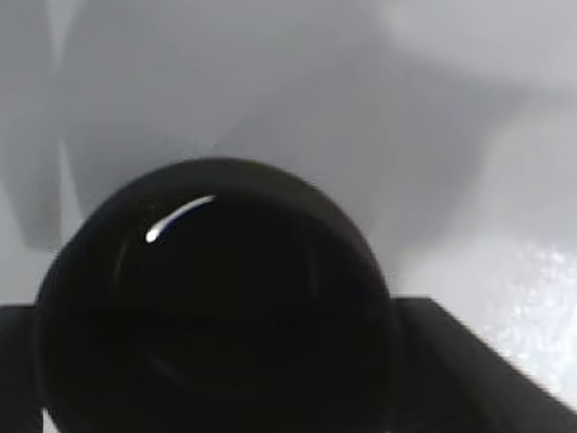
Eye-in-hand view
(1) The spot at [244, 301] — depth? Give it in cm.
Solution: approximately 15.2 centimetres
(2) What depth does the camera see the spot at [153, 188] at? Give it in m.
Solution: approximately 0.145 metres
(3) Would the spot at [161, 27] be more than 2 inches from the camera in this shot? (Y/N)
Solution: Y
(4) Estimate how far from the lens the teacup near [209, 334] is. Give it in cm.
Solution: approximately 15.3 centimetres
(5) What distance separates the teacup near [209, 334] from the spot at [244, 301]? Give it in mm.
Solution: approximately 9 millimetres
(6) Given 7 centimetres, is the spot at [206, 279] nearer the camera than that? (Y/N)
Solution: N
